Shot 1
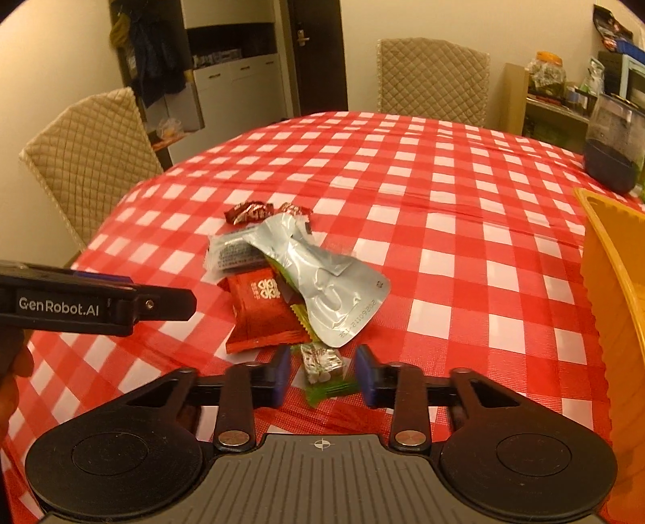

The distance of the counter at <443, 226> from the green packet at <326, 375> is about 180 millimetres.
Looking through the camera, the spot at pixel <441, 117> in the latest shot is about 967 millimetres away.
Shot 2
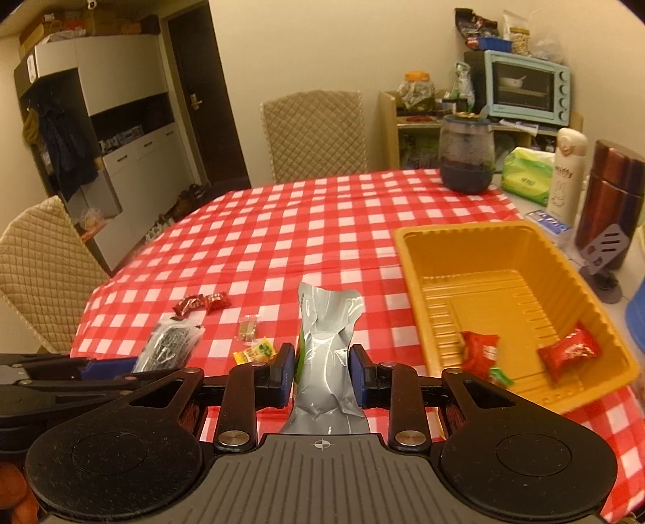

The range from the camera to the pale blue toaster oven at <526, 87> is 868 millimetres.
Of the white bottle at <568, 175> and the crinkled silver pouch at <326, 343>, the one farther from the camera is the white bottle.
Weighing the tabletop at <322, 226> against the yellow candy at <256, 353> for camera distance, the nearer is the yellow candy.
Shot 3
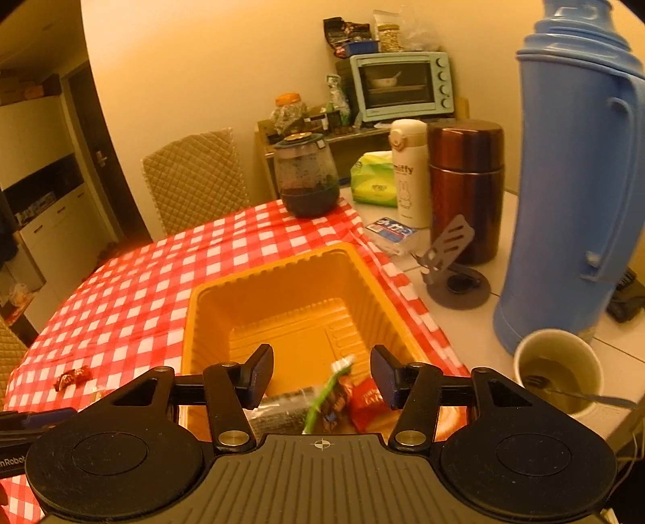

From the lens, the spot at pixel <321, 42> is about 1122 millimetres away.
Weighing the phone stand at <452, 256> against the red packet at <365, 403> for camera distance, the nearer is the red packet.
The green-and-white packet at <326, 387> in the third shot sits 253 millimetres from the camera.
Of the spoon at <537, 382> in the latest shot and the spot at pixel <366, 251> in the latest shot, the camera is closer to the spoon at <537, 382> in the latest shot.
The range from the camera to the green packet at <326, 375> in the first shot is 154 millimetres.
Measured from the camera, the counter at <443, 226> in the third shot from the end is 257 millimetres away.
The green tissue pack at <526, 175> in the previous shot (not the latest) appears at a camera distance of 522 millimetres.
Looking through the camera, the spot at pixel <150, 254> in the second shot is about 578 millimetres away.
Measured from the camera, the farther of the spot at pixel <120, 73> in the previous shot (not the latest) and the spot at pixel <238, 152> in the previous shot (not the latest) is the spot at pixel <238, 152> in the previous shot (not the latest).
